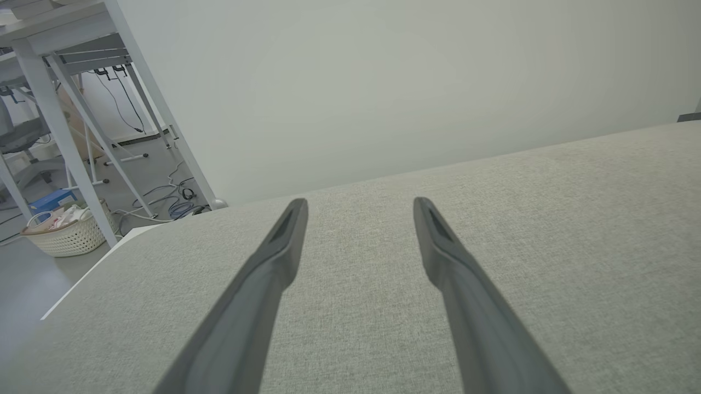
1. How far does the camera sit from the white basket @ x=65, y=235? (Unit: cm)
103.0 cm.
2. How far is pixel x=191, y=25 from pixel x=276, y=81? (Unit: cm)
18.5 cm.
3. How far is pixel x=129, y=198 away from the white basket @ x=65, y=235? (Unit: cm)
52.9 cm.
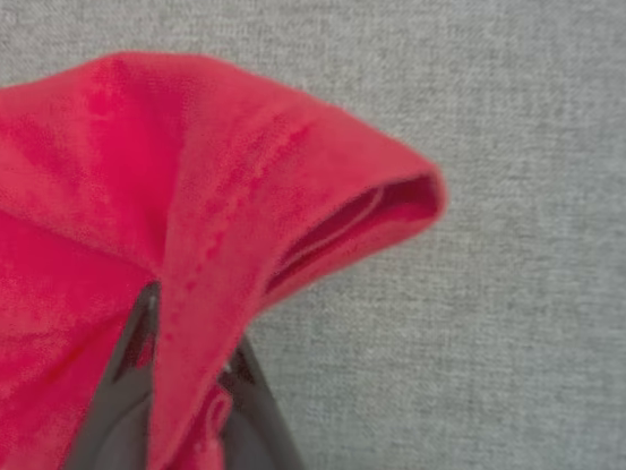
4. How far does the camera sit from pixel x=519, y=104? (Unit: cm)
14.1 cm.
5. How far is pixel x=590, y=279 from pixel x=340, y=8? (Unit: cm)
8.2 cm.
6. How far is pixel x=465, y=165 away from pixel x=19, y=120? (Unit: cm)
10.4 cm.
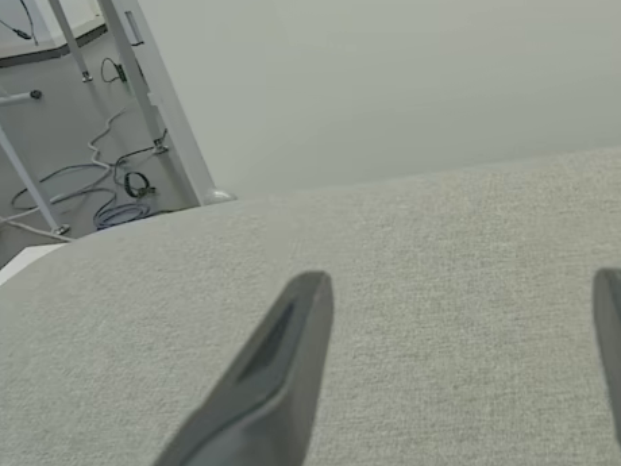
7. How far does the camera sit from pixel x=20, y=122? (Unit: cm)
250.5 cm.
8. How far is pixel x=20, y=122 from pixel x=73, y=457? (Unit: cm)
242.0 cm.
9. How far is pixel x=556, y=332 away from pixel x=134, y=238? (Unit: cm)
33.2 cm.
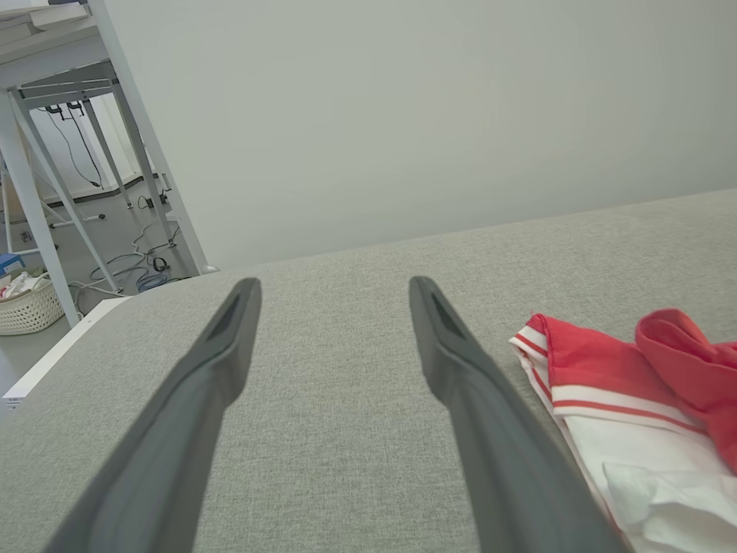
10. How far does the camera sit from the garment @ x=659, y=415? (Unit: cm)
22.0 cm.
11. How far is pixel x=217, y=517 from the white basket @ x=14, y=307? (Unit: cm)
138.7 cm.
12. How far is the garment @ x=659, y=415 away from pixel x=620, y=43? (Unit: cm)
58.3 cm.
